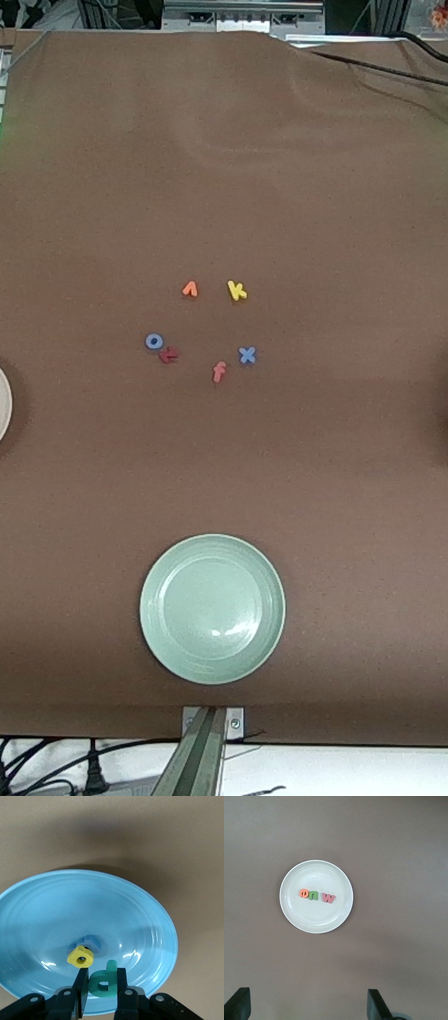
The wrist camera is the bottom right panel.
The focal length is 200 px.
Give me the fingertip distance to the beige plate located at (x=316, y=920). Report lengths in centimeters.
About 41.6 cm.
